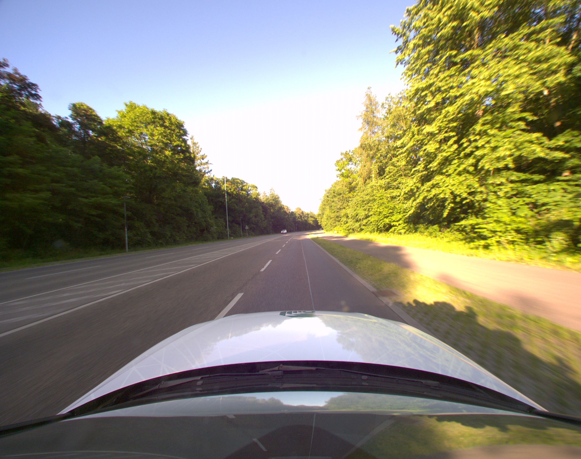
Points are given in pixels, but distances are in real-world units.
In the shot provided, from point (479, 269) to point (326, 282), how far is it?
5.05 m

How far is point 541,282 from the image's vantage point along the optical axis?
525 centimetres

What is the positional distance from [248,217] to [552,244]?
64.2 m

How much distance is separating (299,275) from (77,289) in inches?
256

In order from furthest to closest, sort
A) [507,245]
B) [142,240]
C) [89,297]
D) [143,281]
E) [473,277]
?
[142,240], [507,245], [143,281], [473,277], [89,297]

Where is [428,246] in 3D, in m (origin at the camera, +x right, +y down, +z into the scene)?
(8.12, 1.09, 13.21)

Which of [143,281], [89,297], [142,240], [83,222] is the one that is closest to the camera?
[89,297]

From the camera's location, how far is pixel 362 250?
14586 mm

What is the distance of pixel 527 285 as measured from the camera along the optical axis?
5055 mm

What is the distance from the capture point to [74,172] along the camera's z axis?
1496cm

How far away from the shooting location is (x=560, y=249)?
7439mm

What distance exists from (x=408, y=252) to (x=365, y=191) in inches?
758

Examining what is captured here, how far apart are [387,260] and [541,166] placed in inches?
490

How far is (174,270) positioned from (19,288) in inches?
163

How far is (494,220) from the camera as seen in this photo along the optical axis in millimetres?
10612

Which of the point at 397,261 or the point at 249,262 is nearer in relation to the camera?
the point at 397,261

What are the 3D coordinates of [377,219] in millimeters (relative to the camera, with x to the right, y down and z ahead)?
(8118, -841, 21331)

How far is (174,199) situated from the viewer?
27902mm

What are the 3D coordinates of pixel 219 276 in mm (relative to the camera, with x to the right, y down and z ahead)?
(-2620, 1662, 7562)

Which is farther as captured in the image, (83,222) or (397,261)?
(83,222)

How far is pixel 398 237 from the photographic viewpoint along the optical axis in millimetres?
19708

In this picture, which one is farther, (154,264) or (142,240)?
(142,240)

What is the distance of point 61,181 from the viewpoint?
47.4 ft
